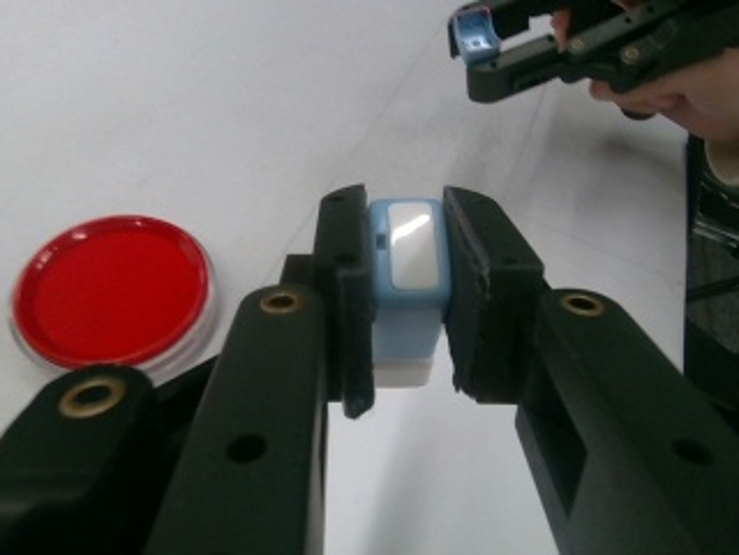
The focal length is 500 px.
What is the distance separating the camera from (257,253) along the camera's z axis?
9.68 inches

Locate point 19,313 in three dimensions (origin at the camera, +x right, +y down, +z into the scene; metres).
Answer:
(-0.136, 0.014, 0.193)

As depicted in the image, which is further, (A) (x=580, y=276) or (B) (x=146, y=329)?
(A) (x=580, y=276)

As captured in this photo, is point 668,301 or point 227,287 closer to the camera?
point 227,287

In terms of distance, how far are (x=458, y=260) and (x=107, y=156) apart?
23.9 cm

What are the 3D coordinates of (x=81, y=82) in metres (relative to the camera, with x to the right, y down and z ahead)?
(-0.171, -0.116, 0.296)

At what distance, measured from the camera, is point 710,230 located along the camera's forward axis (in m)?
1.32

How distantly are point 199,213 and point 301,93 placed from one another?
0.12 m

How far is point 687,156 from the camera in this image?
34.3cm

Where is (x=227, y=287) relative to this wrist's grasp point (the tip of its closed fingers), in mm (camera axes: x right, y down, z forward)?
(-70, 9, 125)

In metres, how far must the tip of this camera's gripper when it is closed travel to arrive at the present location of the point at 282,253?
0.15

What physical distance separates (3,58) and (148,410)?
335 millimetres

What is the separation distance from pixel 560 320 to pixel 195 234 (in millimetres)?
208

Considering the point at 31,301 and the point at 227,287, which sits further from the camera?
the point at 227,287

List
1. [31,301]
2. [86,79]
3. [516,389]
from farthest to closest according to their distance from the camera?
1. [86,79]
2. [31,301]
3. [516,389]

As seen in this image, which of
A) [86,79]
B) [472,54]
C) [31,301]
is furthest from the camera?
[86,79]

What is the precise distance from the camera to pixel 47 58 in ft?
0.99

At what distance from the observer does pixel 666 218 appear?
0.30 m

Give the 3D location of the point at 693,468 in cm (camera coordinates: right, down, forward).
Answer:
(3.3, 1.9, 5.1)

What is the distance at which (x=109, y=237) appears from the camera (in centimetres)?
22.3

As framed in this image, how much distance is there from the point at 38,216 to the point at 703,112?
34.5cm

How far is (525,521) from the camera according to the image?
193mm

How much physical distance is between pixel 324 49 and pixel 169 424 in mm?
335

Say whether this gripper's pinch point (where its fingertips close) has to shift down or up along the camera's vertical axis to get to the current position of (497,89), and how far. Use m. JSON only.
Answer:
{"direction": "up", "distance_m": 0.082}

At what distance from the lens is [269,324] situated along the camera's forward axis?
0.243 ft

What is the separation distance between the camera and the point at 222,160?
0.909 feet

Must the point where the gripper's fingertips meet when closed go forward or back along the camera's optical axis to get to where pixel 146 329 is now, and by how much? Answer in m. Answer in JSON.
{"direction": "forward", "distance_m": 0.093}
